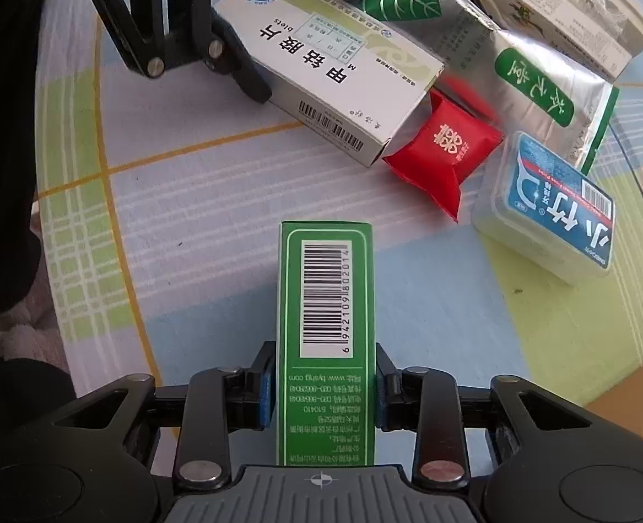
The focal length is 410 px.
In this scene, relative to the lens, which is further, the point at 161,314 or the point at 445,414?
the point at 161,314

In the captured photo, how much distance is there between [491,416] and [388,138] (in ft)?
0.437

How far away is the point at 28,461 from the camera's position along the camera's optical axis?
5.2 centimetres

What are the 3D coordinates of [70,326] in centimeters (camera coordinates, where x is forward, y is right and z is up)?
(15.8, -11.1, -2.9)

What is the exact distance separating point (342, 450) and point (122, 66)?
213mm

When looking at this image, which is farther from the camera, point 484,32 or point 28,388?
point 28,388

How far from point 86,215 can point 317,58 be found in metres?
0.133

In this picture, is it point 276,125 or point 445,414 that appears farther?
point 276,125

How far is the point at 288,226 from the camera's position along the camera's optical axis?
0.116 m

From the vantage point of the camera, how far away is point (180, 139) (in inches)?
7.38

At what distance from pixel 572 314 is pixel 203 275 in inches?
7.69

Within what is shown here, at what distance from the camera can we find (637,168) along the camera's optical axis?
0.798 ft

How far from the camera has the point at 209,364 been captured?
16.6 centimetres

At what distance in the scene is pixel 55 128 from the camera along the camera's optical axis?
0.178 m

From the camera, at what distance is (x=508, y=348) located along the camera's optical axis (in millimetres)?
190

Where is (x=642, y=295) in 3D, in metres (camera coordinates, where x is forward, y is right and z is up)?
(0.217, 0.214, -0.024)

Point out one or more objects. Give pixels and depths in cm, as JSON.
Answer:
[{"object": "checked tabletop", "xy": [211, 214], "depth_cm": 18.1}, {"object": "white box", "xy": [322, 64], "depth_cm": 18.6}, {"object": "green box", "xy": [326, 313], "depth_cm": 11.0}]

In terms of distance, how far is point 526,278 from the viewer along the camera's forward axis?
0.661 feet
